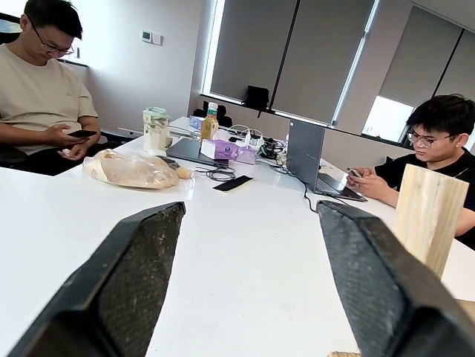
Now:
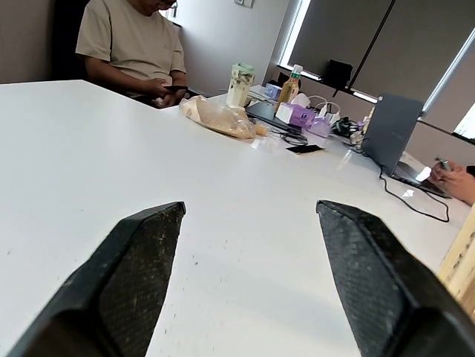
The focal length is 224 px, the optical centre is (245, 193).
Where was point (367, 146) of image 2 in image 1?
[290, 166]
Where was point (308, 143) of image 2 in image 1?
[236, 175]
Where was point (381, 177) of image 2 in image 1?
[305, 196]
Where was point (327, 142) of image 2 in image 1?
[255, 169]
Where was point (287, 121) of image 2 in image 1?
[212, 157]
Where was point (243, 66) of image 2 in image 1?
[155, 110]
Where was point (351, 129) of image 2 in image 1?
[276, 150]
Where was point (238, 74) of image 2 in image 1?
[151, 119]
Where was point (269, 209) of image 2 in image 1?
[192, 277]
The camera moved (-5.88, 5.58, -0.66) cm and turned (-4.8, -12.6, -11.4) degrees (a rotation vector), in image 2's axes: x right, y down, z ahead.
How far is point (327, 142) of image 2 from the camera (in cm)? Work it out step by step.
Match in image 1: (255, 169)
Lens distortion: small
Corrected for the turn = (255, 169) rotated by (4.8, 12.6, 11.4) degrees = (313, 156)
Disparity in x = 313 - 327 = -14 px
Pixels from centre = 313 - 245 = 68 px
Depth = (focal length * move right - pixels from centre * move ahead) / disparity = (224 * (-5.88) - 68 * (-0.66)) / (-14) = (-1317.12 - (-44.88)) / (-14) = -1272.24 / (-14) = 90.9 cm
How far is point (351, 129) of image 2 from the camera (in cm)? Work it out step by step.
Match in image 1: (276, 150)
Lens distortion: small
Corrected for the turn = (276, 150) rotated by (4.8, 12.6, 11.4) degrees = (340, 140)
Disparity in x = 340 - 351 = -11 px
Pixels from centre = 340 - 245 = 95 px
Depth = (focal length * move right - pixels from centre * move ahead) / disparity = (224 * (-5.88) - 95 * (-0.66)) / (-11) = (-1317.12 - (-62.7)) / (-11) = -1254.42 / (-11) = 114.0 cm
